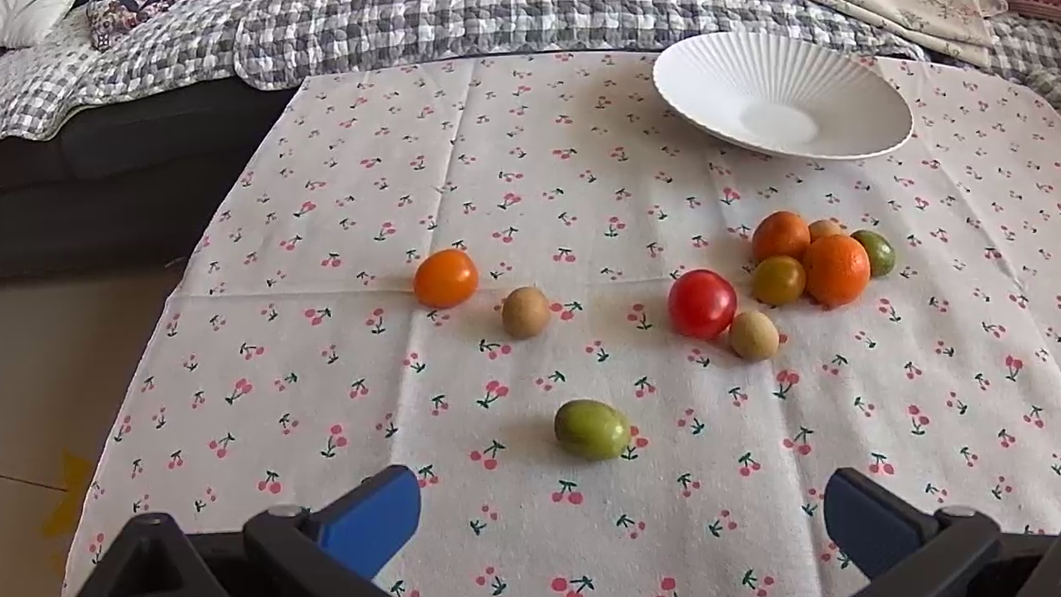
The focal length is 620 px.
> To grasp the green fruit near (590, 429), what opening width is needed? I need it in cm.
roughly 3 centimeters
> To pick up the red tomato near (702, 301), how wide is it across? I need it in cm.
Best guess: 4 centimeters.
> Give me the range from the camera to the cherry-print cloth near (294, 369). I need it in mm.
I'd say 317 millimeters.
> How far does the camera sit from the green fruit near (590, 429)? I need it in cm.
It's about 28 centimeters away.
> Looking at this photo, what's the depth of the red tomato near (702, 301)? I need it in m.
Depth: 0.32 meters.
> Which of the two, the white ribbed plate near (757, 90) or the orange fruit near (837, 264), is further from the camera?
The white ribbed plate, it's more distant.
